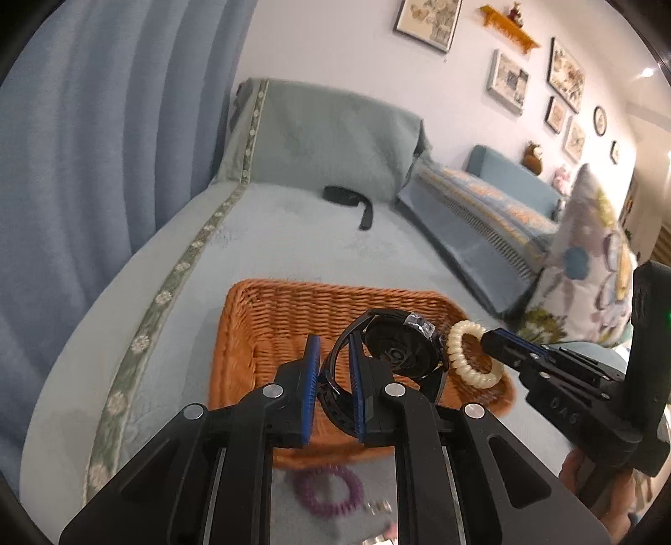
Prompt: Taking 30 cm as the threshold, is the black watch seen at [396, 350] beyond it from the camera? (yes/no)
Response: No

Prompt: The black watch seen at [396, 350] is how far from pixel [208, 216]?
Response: My estimate is 59 cm.

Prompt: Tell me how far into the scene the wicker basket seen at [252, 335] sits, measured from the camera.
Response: It's roughly 27 cm from the lens.

